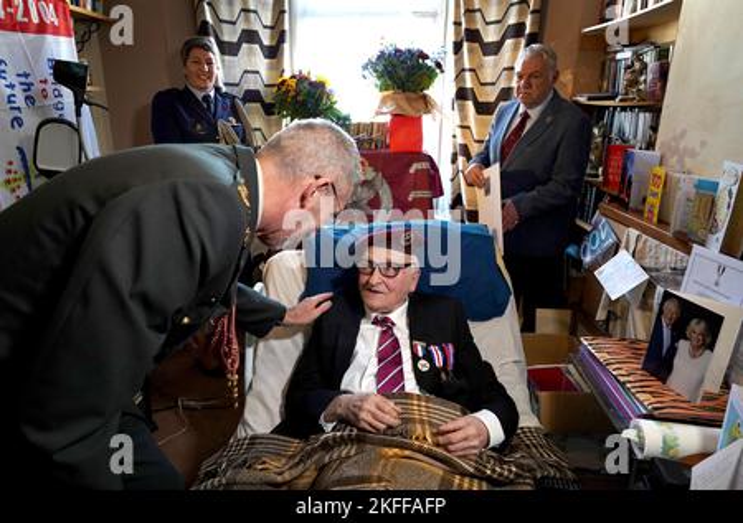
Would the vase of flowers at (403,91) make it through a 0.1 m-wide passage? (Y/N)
N.
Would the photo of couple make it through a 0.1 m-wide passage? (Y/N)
N.
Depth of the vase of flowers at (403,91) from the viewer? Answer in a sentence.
In this image, the depth of the vase of flowers at (403,91) is roughly 2.90 m.
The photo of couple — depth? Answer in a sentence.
The photo places the photo of couple at a depth of 1.57 m.
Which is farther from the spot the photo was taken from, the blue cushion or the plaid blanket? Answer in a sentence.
Seen from the camera, of the blue cushion and the plaid blanket the further one is the blue cushion.
